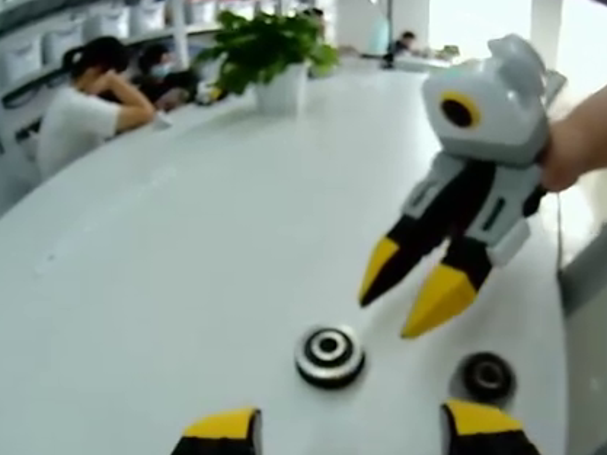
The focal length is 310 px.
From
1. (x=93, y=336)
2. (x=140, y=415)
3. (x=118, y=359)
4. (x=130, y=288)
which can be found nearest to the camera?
(x=140, y=415)

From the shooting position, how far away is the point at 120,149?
0.77 m

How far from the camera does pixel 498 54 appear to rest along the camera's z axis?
0.444 ft

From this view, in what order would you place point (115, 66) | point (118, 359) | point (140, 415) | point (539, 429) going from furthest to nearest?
point (115, 66)
point (118, 359)
point (140, 415)
point (539, 429)

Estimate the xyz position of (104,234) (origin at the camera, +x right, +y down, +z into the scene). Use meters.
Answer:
(-0.279, 0.001, 0.367)

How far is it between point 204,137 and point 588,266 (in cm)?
72.8

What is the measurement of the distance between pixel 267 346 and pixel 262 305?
3.9 centimetres

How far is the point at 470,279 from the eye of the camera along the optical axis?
0.15 meters

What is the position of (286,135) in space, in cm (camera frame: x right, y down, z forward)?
(-3.7, -18.1, 59.4)

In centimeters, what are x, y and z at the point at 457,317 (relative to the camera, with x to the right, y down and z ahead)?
(11.4, 6.6, 20.3)

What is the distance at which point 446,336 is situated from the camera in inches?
7.52

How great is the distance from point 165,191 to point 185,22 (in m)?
2.33

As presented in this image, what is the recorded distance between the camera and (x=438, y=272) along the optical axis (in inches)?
6.36

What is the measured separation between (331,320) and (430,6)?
5.43m

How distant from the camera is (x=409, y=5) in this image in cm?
386.6

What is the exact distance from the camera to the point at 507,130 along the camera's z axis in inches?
5.63

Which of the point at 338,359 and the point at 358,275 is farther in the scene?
the point at 358,275

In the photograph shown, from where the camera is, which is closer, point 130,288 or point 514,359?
point 514,359

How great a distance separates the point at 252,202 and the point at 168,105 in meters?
1.60

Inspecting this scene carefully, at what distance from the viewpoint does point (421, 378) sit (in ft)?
0.55

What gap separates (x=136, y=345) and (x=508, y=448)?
253 mm

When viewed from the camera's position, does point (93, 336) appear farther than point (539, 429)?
Yes

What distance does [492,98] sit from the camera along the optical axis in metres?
0.14
